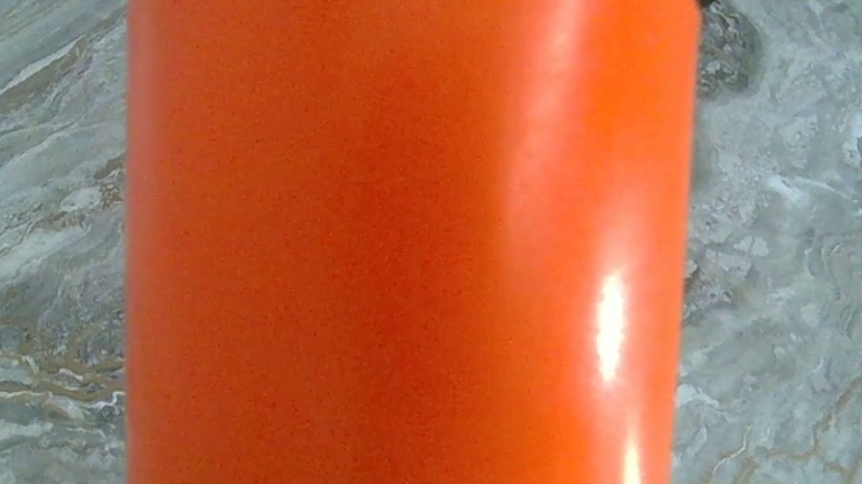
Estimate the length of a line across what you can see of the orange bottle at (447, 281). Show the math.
Physical span ≈ 5.1 cm
Endpoints: (128, 280), (681, 282)
Span in the image = √((681 − 128)² + (282 − 280)²) = 553 px
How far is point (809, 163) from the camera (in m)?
0.315
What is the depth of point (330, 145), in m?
0.047
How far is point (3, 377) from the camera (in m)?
0.223
